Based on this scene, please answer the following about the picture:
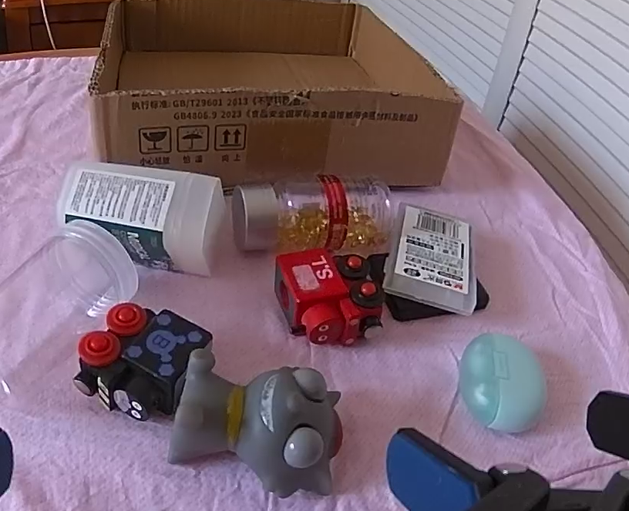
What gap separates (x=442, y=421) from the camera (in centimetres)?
27.9

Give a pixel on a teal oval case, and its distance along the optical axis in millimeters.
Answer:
[501,384], 276 millimeters

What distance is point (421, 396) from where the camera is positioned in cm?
28.7

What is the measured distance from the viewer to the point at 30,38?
0.939 m

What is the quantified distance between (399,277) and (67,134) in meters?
0.288

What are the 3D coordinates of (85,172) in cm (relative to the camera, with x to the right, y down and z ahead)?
(-11.9, -4.5, 28.4)

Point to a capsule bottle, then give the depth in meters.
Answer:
[312, 215], 0.333 meters

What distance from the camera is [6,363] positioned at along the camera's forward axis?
0.840 ft

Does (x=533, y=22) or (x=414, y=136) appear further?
(x=533, y=22)

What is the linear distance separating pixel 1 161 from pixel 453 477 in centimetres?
39.7

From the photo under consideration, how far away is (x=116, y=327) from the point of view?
0.253m

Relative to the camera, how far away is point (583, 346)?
0.342m

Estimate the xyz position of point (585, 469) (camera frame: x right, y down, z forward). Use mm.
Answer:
(148, 107, 265)

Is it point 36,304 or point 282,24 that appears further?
point 282,24

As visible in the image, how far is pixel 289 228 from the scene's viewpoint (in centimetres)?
33.1

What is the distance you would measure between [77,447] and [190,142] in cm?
20.6

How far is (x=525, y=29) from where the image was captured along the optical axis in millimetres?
749

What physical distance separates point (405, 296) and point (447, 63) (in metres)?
0.819

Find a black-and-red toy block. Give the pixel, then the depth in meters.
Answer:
(142, 361), 0.242 meters

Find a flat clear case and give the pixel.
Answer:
[432, 261]

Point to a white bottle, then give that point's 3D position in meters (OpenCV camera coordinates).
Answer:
[142, 219], at (-0.085, -0.019, 0.277)

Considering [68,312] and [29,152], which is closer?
[68,312]

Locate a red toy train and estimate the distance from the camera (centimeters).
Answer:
(327,292), 29.6 centimeters
